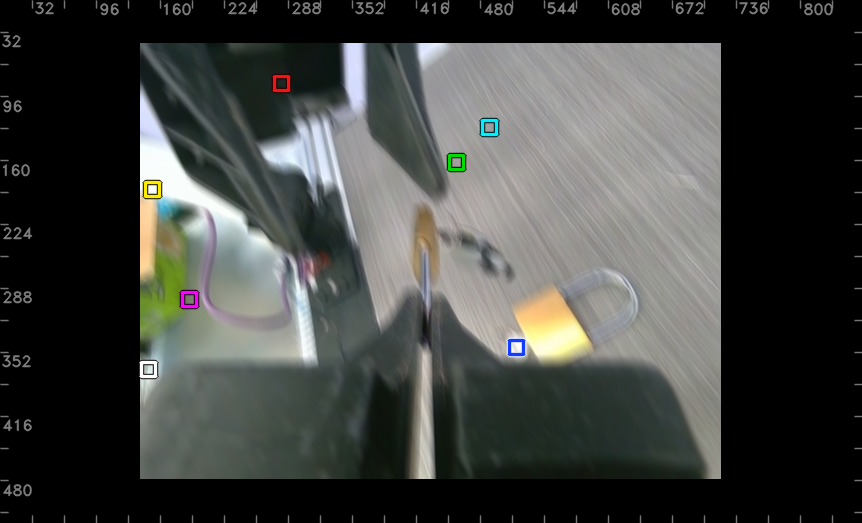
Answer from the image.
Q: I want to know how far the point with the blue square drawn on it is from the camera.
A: The point with the blue square drawn on it sits about 35.6 centimeters away.
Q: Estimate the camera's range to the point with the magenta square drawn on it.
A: 68.1 centimeters from the camera.
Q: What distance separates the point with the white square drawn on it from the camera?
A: About 65.9 centimeters from the camera.
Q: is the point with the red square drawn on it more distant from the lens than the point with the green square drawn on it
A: No.
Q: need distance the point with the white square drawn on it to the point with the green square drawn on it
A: My estimate is 68.0 centimeters.
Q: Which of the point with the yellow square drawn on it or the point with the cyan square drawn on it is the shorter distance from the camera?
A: The point with the yellow square drawn on it is nearer.
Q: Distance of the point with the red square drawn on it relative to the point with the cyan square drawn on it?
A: Straight line: 36.1 centimeters.
